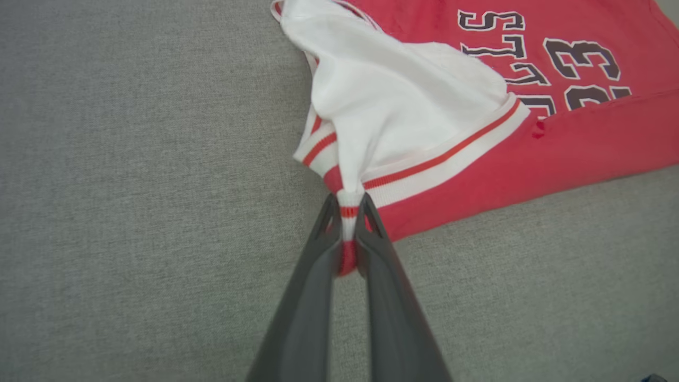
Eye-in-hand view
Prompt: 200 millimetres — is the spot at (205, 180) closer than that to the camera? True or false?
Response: True

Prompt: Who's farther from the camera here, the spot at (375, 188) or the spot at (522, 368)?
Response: The spot at (522, 368)

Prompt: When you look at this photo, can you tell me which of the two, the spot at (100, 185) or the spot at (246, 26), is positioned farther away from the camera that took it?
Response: The spot at (246, 26)

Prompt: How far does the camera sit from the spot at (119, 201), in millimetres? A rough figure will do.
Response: 141 millimetres

